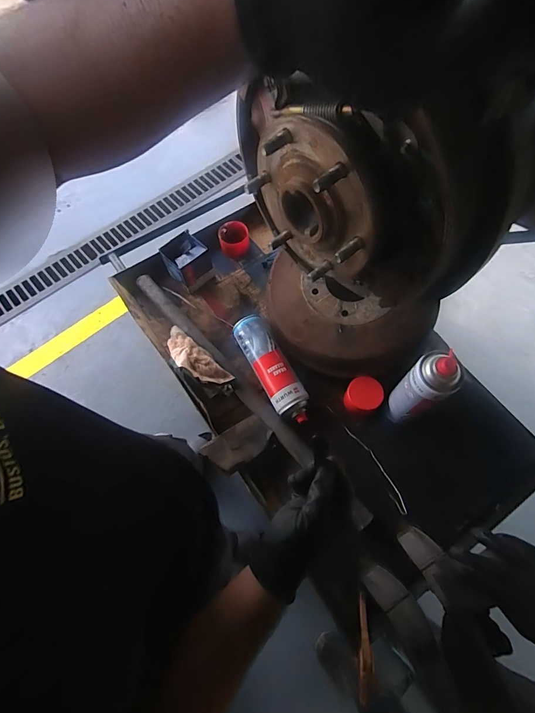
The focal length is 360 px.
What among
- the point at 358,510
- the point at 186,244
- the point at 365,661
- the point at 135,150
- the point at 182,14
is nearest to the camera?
the point at 182,14

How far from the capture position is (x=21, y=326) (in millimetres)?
1718

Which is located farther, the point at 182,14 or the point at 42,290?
the point at 42,290

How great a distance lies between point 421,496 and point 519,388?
1.27 metres

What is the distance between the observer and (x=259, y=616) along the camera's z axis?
38.1cm

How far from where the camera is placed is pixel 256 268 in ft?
2.64

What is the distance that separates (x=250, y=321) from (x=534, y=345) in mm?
1664

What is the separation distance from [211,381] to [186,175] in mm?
1963

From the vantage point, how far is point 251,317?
0.69 metres

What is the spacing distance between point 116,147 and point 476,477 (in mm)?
702

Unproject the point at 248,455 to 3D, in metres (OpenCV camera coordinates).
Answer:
(-0.033, 0.169, 0.602)

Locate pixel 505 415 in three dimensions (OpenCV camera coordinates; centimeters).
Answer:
(43.8, 10.9, 63.9)

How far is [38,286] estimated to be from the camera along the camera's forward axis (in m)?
1.84

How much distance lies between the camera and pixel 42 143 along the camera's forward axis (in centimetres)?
25.8

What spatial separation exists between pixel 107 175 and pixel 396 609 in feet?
7.76

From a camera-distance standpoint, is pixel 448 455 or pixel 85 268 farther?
pixel 85 268

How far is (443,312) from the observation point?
175.5 cm

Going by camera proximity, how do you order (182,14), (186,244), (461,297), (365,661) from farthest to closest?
1. (461,297)
2. (186,244)
3. (365,661)
4. (182,14)

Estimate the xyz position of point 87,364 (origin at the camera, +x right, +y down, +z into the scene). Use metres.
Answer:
(-0.821, 0.037, 1.660)

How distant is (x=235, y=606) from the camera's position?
1.296ft

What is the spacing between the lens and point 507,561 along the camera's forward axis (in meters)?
0.49

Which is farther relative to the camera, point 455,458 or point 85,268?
point 85,268

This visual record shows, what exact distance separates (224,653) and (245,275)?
2.169 feet
